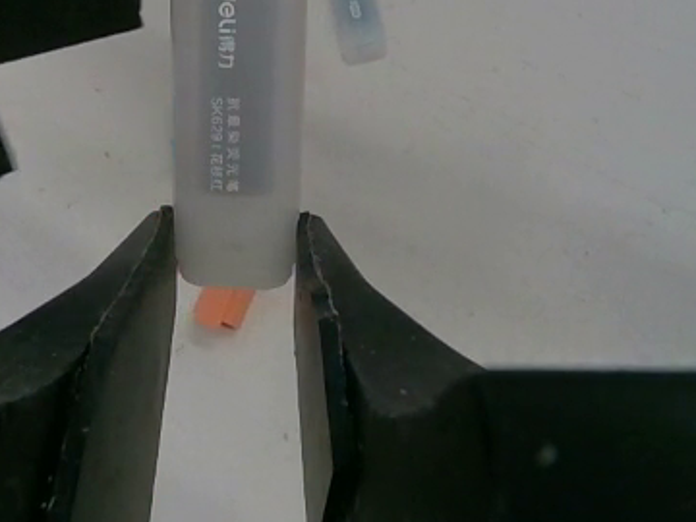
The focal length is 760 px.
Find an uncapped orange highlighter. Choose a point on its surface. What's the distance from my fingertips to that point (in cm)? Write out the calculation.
Where the fingertips would meet: pixel (237, 235), depth: about 14.9 cm
Uncapped orange highlighter: pixel (238, 45), depth: about 12.7 cm
Forward = object depth - fingertip depth = 12.7 - 14.9 = -2.2 cm
Right of the fingertips: about 0.1 cm
Down from the fingertips: about -3.4 cm
Straight-line distance = sqrt(forward^2 + right^2 + down^2) = sqrt((-2.2)^2 + 0.1^2 + (-3.4)^2) = 4.1 cm
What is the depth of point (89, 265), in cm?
40.3
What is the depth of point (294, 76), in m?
0.132
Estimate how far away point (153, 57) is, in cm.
46.0
